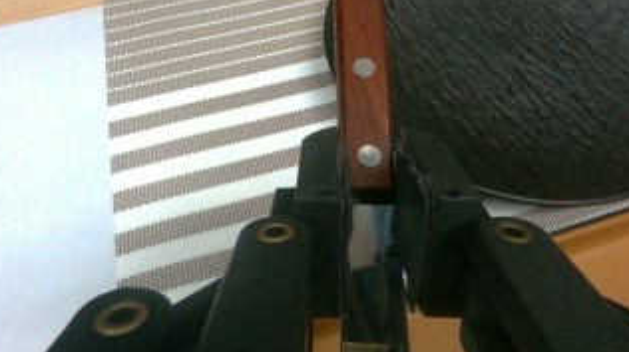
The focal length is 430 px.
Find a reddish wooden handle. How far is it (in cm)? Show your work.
Position in the image: (365, 104)
Endpoints: (335, 66), (387, 63)
Size in the image = sqrt((387 - 335)**2 + (66 - 63)**2) = 52 px
Actual size ~ 1.2 cm
Distance from the camera = focal length * actual size / size in the image = 430 * 1.2 / 52 = 9.9 cm
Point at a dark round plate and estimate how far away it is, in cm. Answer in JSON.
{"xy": [556, 70], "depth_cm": 24.0}
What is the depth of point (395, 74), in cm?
23.4
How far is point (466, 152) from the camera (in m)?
0.21
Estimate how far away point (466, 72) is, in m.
0.24
